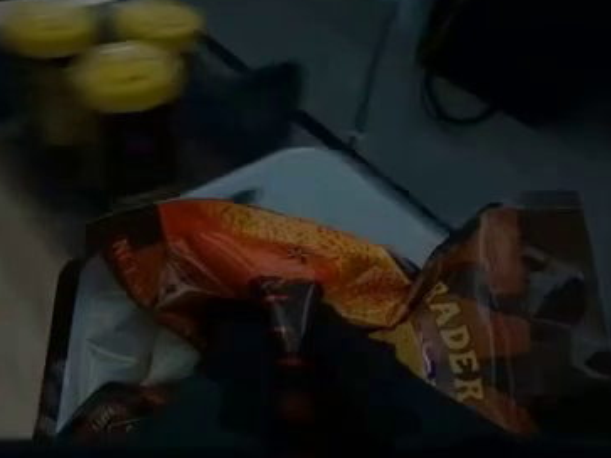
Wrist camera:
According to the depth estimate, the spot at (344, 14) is 9.2 ft from the camera.
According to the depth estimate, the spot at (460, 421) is 0.2 ft from the camera.
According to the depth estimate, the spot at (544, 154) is 7.2 ft from the camera.
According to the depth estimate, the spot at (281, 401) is 0.3 ft from the camera.
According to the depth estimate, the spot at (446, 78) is 7.9 ft from the camera.
